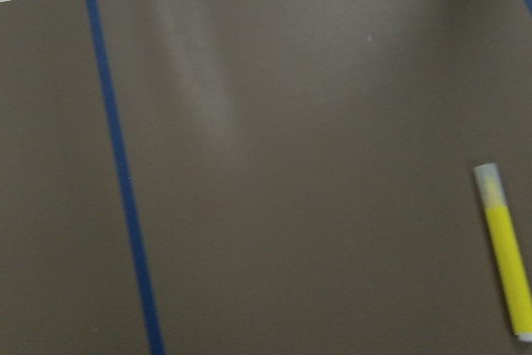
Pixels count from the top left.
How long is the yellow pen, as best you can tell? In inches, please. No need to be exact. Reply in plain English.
Estimated 5 inches.
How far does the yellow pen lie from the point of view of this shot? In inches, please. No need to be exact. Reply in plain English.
Looks like 13 inches.
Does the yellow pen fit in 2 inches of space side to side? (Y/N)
Y
